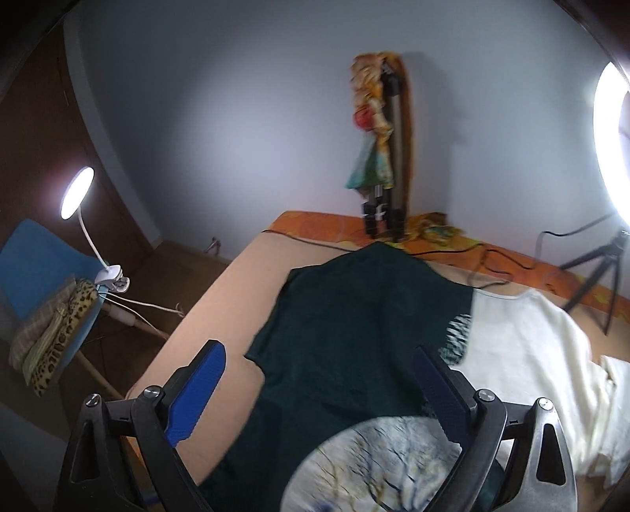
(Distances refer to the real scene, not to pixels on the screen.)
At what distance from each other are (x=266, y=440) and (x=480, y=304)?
13.50 inches

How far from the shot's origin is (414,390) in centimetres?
24.2

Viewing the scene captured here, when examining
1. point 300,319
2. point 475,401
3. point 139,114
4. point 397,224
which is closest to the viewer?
point 475,401

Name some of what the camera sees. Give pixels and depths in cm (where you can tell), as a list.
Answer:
- cream garment [524,347]
- clip lamp [79,193]
- green shirt [354,323]: 32.4 cm
- blue chair [36,268]

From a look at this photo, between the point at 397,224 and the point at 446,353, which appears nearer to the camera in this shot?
the point at 446,353

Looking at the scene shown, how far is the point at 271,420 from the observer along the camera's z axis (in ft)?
0.811

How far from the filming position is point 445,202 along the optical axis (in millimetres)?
384

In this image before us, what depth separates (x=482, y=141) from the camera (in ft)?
0.881

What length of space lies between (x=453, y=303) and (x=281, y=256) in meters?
0.319

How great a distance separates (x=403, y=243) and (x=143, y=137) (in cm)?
98.8

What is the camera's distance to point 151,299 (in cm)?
96.4

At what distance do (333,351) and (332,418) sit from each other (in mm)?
88

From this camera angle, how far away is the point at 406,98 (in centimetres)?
25.5

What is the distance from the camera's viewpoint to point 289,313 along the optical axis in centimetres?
35.4

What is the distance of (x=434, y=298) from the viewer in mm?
322

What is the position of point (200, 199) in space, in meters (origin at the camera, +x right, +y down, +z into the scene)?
(-0.428, -0.261, 0.778)

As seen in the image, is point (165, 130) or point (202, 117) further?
point (165, 130)

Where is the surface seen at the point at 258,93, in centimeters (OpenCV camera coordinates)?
(-12.1, -36.1, 38.3)
